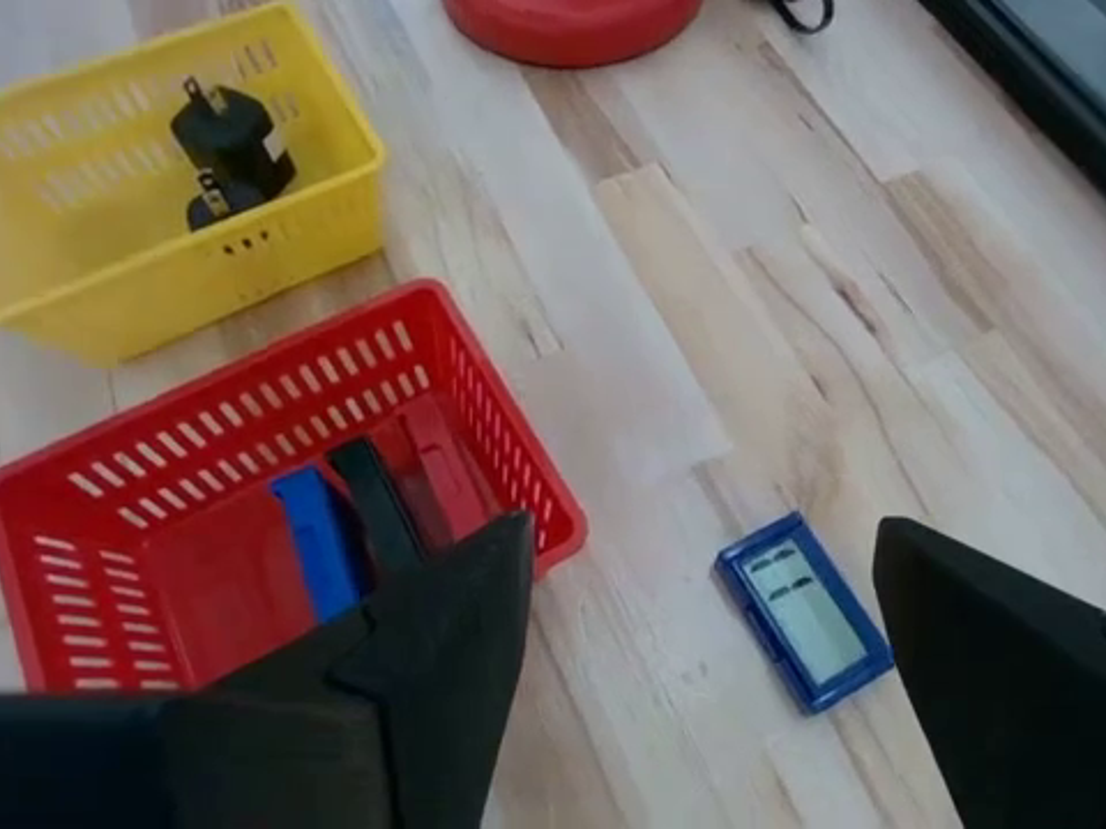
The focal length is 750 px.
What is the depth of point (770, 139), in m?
0.37
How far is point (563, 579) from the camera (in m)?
0.27
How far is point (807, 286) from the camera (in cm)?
33.5
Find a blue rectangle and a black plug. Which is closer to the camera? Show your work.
Blue rectangle: pixel (805, 611), depth ~ 26.0 cm
Black plug: pixel (220, 141), depth ~ 30.9 cm
Comparison: 26.0 < 30.9
Closer to the camera: blue rectangle
